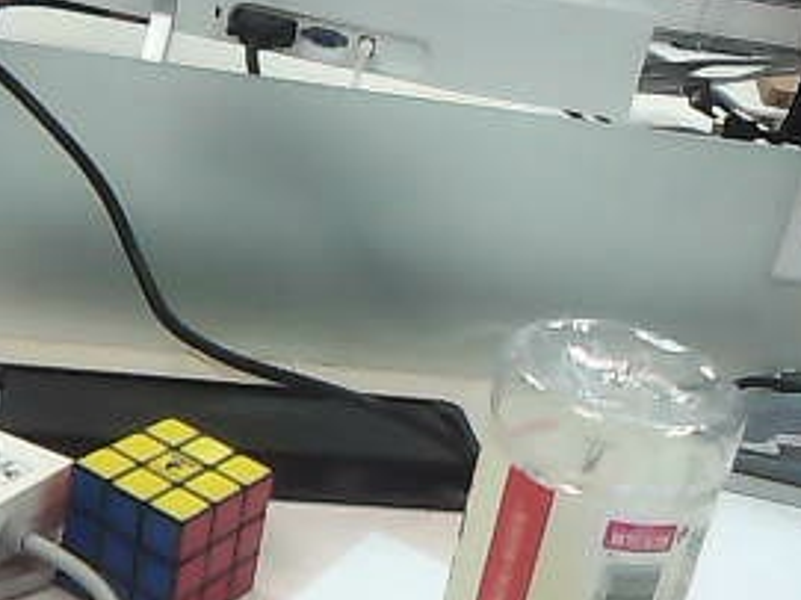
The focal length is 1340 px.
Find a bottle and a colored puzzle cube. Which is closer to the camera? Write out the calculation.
Bottle: at (616, 433), depth ≈ 32.8 cm
Colored puzzle cube: at (169, 500), depth ≈ 50.9 cm
Compare the depths: 32.8 < 50.9
Closer: bottle
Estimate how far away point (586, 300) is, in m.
0.79
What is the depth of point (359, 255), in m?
0.76
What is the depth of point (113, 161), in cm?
70.6
